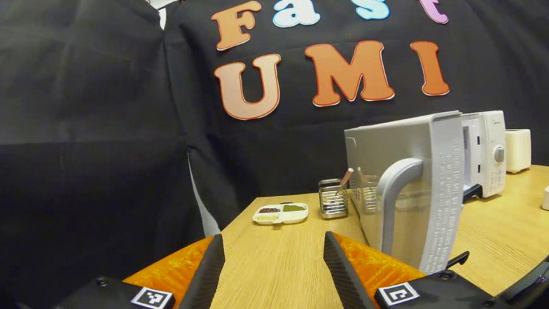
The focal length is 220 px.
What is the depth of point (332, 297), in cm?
22.4
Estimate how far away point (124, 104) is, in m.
0.703
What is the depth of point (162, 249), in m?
0.729
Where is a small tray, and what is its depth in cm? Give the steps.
Pixel: (265, 218)
Opposite edges: (252, 215), (308, 212)
Apparent size = sqrt((308 - 252)^2 + (215 - 212)^2) = 56 px
True size: about 16.4 cm
Distance from the camera = focal length * true size / apparent size = 220 * 16.4 / 56 = 64.4 cm
